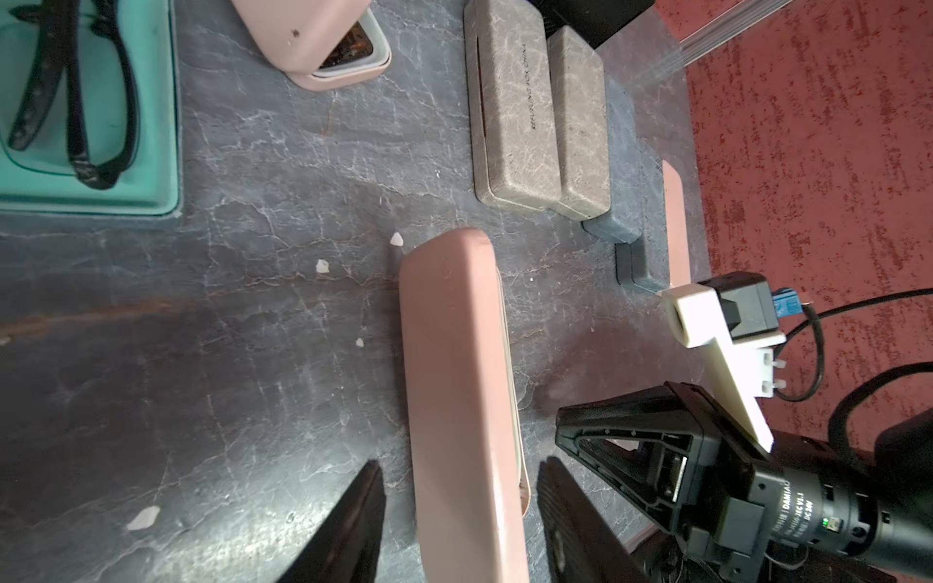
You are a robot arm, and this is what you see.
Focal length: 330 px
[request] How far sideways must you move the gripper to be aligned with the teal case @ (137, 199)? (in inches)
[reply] 4.8 left
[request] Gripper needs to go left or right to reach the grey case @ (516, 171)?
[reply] right
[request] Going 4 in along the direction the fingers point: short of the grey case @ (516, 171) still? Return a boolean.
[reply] True
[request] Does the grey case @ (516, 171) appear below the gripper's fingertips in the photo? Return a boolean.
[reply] False
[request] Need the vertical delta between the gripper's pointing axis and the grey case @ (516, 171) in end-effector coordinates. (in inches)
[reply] 2.1 up
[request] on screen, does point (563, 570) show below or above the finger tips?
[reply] Below
